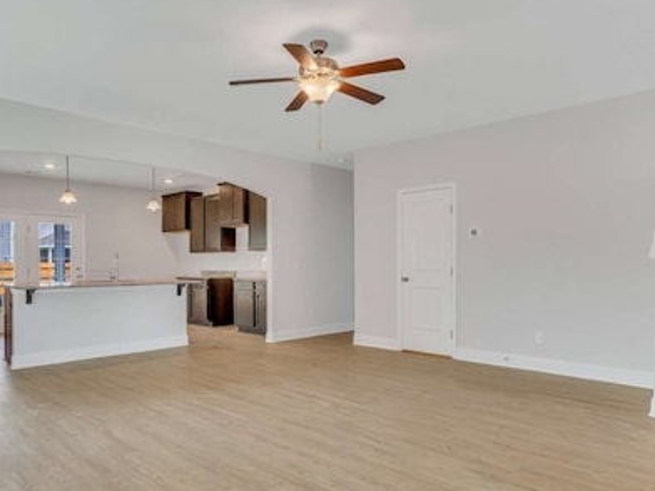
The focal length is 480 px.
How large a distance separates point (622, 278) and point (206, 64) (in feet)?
14.0

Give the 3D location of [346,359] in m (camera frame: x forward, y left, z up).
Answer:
(5.77, -0.22, -1.40)

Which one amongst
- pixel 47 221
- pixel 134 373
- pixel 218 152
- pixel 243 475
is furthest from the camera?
pixel 47 221

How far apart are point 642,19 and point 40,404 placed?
5325 millimetres

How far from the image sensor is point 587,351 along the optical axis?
16.0 ft

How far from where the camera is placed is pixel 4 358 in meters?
5.66

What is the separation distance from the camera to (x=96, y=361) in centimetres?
553

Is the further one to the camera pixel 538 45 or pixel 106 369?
pixel 106 369

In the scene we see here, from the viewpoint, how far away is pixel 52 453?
2.88m

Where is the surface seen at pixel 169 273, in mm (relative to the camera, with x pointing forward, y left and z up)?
(10037, 3406, -601)

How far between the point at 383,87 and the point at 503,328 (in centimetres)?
298

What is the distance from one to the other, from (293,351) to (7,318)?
3504mm

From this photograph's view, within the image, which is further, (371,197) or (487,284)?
(371,197)

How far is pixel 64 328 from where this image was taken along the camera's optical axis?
18.2 feet

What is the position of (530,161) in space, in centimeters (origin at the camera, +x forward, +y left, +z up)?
(533, -220, 91)

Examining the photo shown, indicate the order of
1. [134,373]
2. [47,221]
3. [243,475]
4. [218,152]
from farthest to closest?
1. [47,221]
2. [218,152]
3. [134,373]
4. [243,475]

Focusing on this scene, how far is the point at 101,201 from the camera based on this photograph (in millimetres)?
8956

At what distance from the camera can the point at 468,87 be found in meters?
4.44

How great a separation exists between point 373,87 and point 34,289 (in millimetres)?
4303

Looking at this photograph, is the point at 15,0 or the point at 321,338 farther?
the point at 321,338

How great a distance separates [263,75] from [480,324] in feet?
12.0

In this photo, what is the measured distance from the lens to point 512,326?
5383 millimetres

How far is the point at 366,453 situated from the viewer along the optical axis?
2.97m
